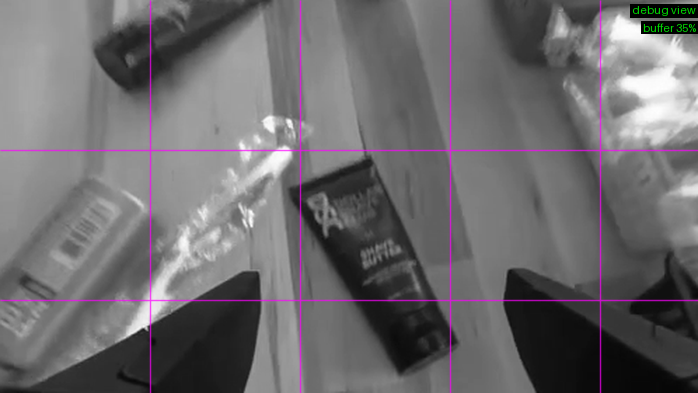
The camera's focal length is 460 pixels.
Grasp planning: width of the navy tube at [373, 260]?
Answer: 1.4 inches
